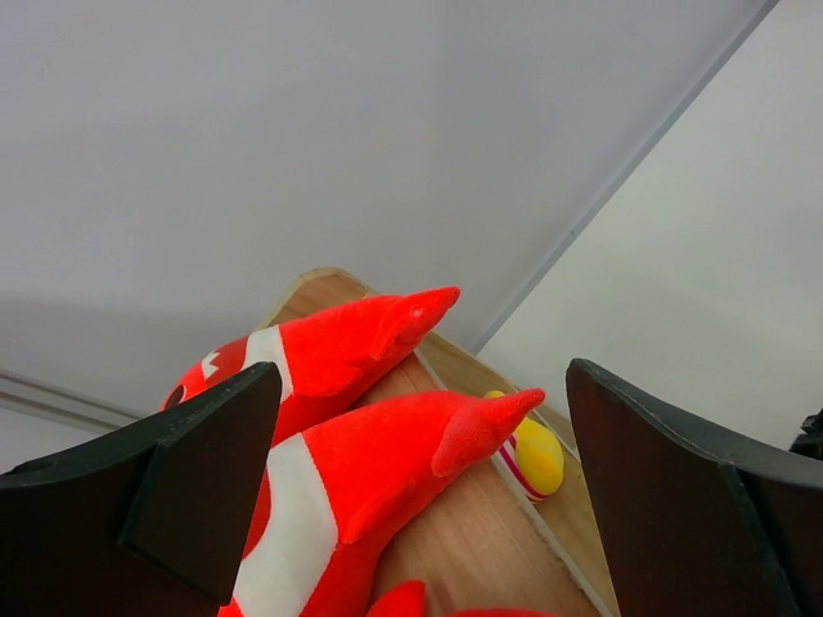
How far must I translate sideways so my jaws align with the yellow toy, in metres? Answer: right by 0.094
camera to the yellow toy distance pls
Give it in metres. Answer: 0.427
